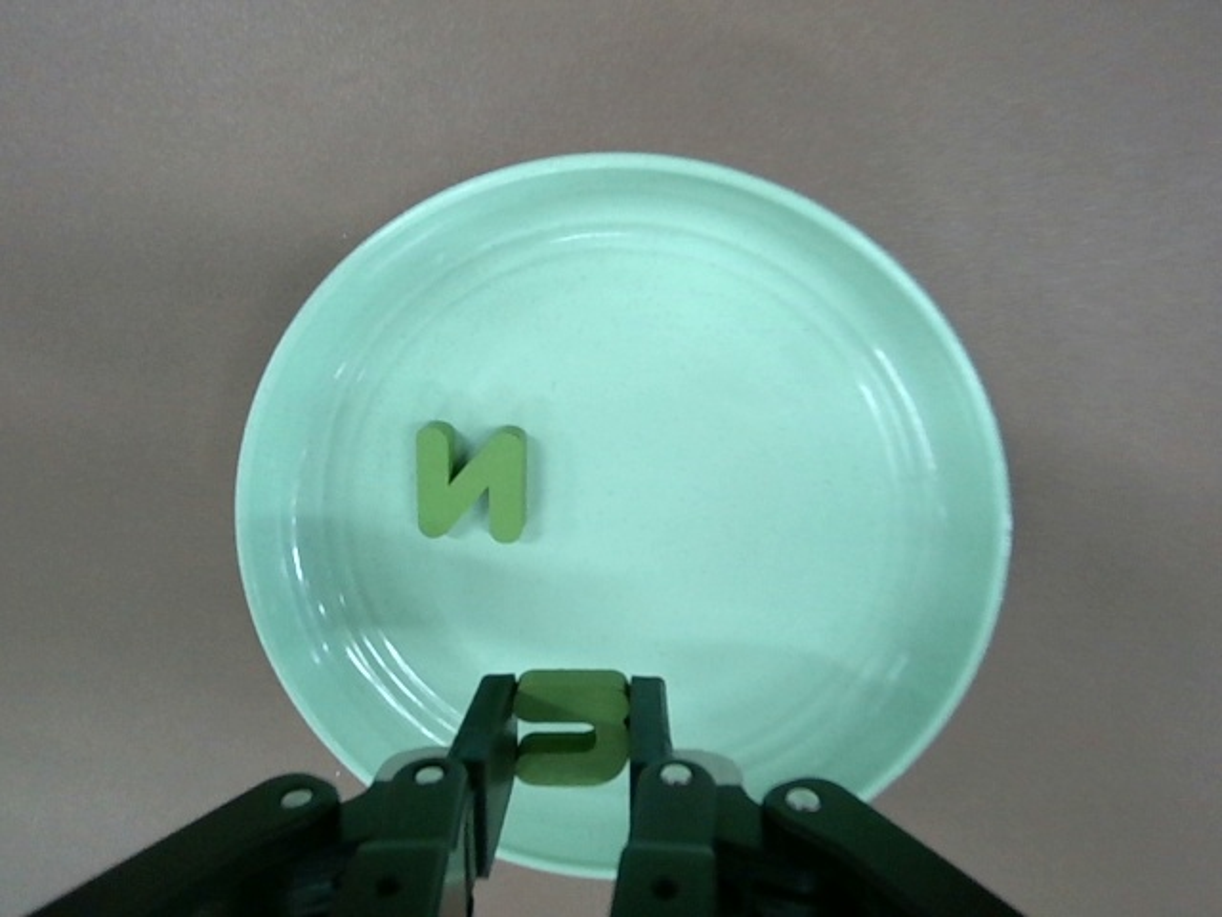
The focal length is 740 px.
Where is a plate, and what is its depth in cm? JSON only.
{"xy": [753, 478], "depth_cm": 20.5}
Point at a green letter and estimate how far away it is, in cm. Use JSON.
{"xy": [447, 495], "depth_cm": 20.1}
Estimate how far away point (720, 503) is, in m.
0.208
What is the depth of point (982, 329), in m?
0.197
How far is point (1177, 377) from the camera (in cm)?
19.8
